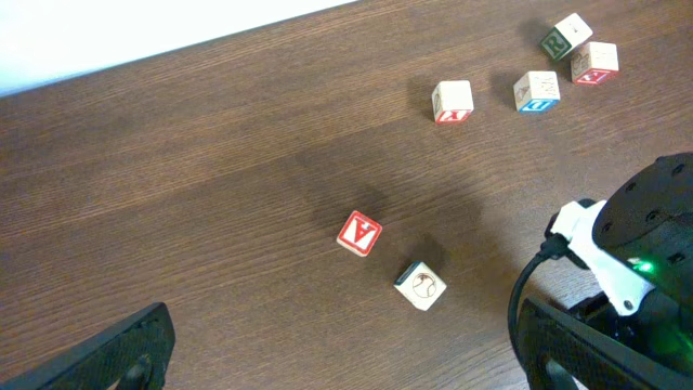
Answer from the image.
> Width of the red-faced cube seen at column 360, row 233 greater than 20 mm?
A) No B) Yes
B
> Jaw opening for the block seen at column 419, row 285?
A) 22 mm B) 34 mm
B
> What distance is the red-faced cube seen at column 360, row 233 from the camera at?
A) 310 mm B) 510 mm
A
